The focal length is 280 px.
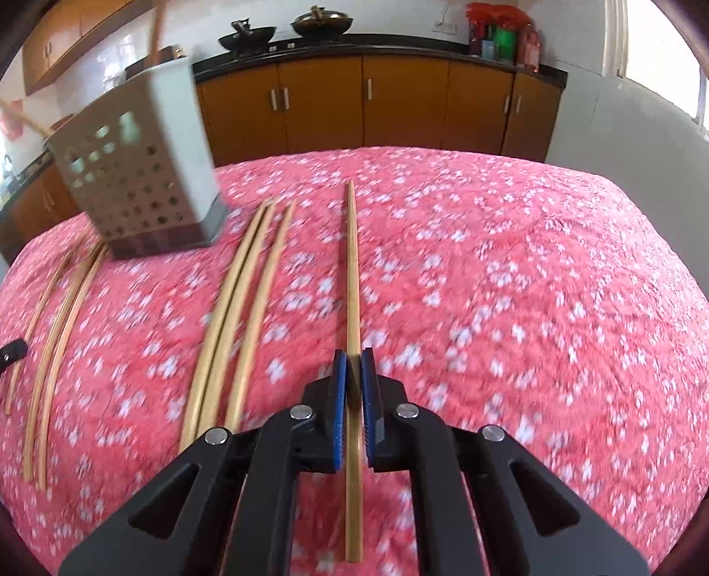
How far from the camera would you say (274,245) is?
0.594ft

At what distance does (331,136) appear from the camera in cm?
118.2

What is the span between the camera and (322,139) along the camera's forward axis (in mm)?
1188

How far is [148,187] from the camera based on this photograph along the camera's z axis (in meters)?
0.143

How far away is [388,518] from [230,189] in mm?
283

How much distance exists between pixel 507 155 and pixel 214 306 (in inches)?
65.79

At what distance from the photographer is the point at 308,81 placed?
0.953m

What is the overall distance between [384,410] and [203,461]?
53 mm

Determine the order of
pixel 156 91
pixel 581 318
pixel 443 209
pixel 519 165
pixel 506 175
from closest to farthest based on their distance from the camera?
pixel 156 91 < pixel 581 318 < pixel 443 209 < pixel 506 175 < pixel 519 165

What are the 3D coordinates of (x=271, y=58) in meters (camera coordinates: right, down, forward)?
(-0.357, -0.984, 0.841)

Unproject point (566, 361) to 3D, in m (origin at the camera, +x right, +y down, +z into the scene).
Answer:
(0.119, 0.041, 0.118)

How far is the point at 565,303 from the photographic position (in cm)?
14.4

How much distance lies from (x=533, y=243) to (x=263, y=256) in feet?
0.671

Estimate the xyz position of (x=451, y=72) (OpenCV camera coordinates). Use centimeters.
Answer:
(45.1, -100.4, 93.6)

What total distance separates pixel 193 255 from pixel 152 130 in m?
0.099

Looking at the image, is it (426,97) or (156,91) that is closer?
(156,91)

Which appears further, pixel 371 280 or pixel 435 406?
pixel 371 280

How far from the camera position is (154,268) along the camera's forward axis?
0.174 m

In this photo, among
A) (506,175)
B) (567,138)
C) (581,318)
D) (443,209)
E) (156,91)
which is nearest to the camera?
(156,91)

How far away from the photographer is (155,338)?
13.4cm

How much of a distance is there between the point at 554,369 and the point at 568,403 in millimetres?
21

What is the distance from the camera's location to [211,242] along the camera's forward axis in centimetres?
18.7

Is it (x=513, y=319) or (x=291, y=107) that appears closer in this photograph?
(x=513, y=319)
